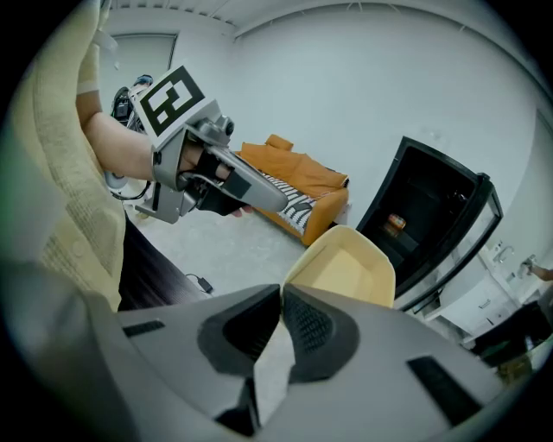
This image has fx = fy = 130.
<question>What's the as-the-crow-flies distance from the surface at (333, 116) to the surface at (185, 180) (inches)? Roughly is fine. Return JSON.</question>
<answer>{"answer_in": 59}</answer>
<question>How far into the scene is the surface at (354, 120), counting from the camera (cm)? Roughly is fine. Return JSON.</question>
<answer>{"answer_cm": 92}</answer>
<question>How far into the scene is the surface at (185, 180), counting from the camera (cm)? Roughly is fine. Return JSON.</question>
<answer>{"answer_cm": 11}</answer>
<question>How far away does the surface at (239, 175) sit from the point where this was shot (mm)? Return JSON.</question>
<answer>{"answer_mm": 116}</answer>
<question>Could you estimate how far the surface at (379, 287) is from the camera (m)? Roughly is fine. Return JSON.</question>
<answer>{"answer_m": 0.15}</answer>
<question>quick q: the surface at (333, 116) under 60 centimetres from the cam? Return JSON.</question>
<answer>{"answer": false}</answer>
